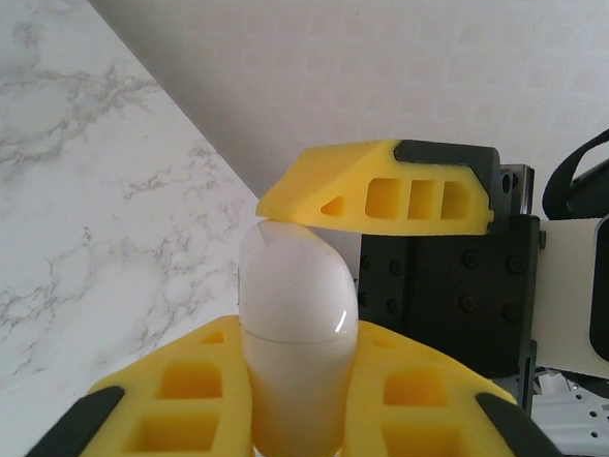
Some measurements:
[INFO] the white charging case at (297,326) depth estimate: 6.2 cm
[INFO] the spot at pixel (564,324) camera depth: 12.8 cm
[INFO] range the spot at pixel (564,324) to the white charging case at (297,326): 10.7 cm
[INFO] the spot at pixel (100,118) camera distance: 49.0 cm
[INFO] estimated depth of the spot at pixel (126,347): 38.9 cm
